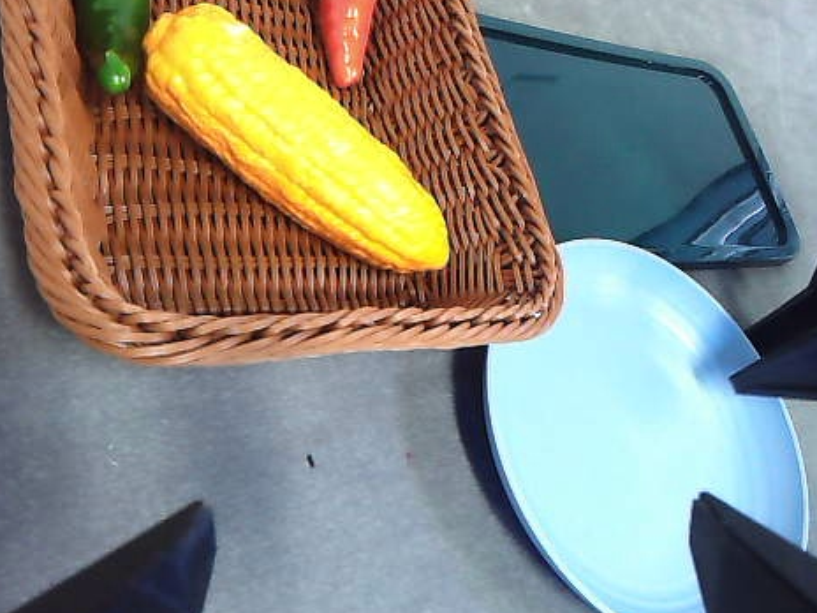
What width must the gripper clear to close on the corn? A rough figure will do.

2 in

What's the span of the corn along its longest direction?
a. 14 in
b. 5 in
c. 3 in
d. 9 in

b

Now find how far the basket at [157, 256] is from the plate at [615, 413].
a. 9 in
b. 19 in

a

